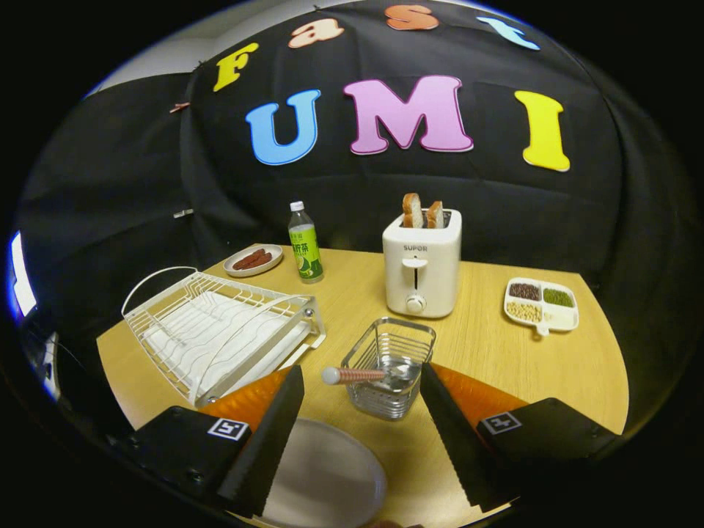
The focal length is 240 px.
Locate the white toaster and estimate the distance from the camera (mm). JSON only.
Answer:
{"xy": [421, 264], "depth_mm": 337}

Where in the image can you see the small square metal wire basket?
(390,367)

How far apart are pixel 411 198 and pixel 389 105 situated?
0.394 meters

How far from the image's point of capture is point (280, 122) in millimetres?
649

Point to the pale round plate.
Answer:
(327, 477)

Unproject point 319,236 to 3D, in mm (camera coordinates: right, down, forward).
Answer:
(-112, -108, 811)

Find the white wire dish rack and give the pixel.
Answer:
(221,330)

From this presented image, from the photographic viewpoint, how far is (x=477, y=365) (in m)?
0.267

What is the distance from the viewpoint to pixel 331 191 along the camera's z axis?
717mm

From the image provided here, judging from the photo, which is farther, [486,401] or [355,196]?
[355,196]

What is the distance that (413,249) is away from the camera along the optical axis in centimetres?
34.2

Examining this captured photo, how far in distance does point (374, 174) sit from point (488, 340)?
1.857 feet

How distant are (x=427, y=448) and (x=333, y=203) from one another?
2.397ft

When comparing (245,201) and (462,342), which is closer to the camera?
(462,342)

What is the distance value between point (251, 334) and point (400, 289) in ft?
0.912

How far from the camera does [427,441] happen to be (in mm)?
174

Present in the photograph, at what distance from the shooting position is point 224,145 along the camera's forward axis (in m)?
0.770

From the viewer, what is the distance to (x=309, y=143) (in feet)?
2.159

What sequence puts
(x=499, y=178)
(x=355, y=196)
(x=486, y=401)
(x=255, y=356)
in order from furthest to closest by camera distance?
1. (x=355, y=196)
2. (x=499, y=178)
3. (x=255, y=356)
4. (x=486, y=401)

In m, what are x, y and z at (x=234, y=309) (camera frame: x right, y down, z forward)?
(-0.259, 0.112, 0.472)

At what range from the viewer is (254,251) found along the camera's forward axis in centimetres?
77.2

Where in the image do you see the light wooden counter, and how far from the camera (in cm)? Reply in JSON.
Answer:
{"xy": [517, 360], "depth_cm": 25.4}
